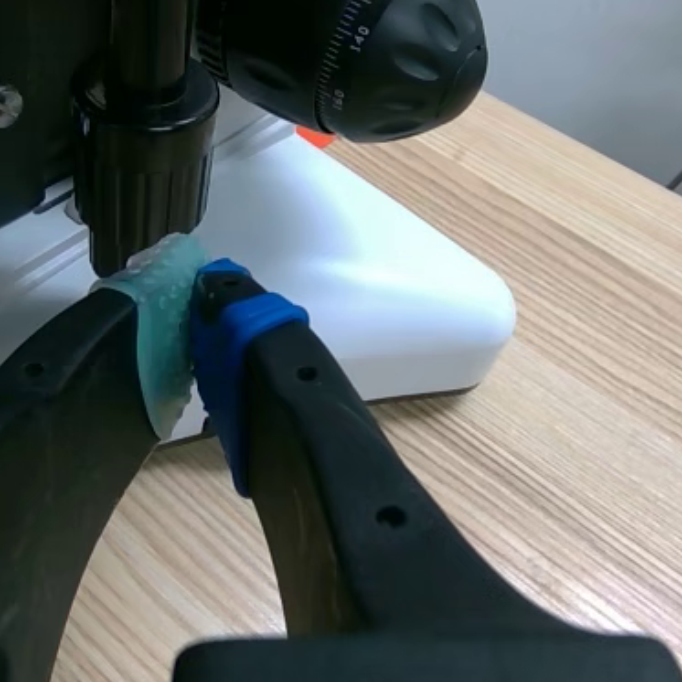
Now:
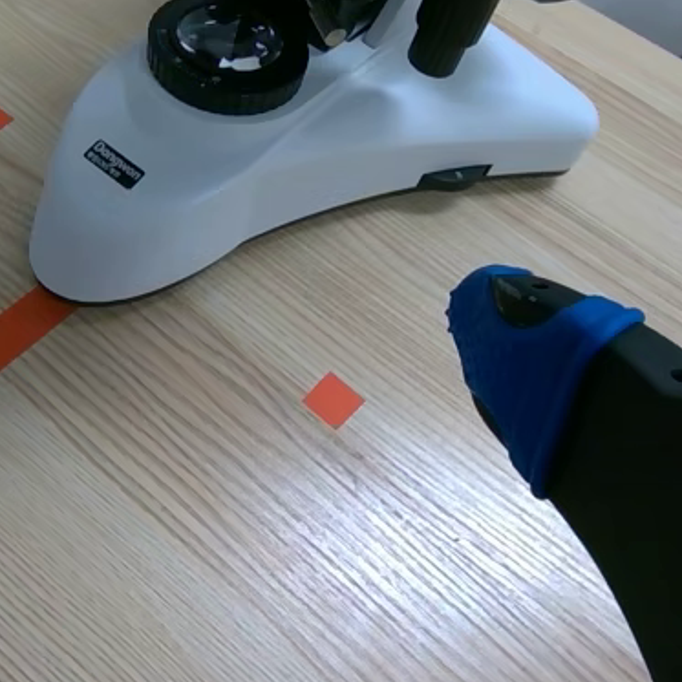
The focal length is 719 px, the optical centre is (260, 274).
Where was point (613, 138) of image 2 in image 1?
[566, 319]
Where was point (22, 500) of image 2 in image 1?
out of view
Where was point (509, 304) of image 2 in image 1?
on the gripper
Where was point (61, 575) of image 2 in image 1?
out of view
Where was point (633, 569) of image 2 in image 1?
on the gripper
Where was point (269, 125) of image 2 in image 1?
out of view
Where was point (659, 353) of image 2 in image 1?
on the gripper
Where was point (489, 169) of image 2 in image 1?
hidden
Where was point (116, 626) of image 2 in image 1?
out of view
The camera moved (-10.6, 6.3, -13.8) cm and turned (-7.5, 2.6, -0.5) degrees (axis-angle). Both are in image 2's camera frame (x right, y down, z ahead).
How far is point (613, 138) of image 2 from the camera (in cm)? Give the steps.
Same point in image 1: (566, 319)
Lens distortion: small
Corrected for the turn = (566, 319) rotated by (7.5, -2.6, 0.5) degrees = (528, 227)
Parallax in y = 227 − 138 = 89 px
Pixels from centre = 227 − 274 = -47 px
Depth = (focal length × move down − pixels from centre × move ahead) / parallax = (719 × 6.3 − (-47) × (-13.8)) / 89 = (4529.7 − 648.6) / 89 = 3881.1 / 89 = 43.6 cm
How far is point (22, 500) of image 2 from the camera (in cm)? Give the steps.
Same point in image 1: out of view, so can't triangulate
Depth ≈ 25.1 cm
